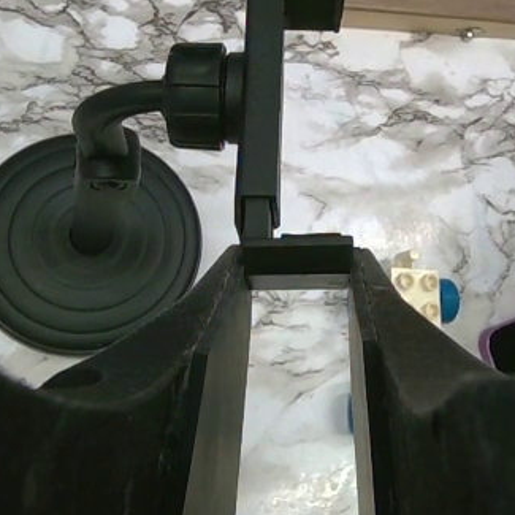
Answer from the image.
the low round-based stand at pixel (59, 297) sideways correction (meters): 0.120 to the left
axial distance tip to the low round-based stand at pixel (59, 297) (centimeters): 6.5
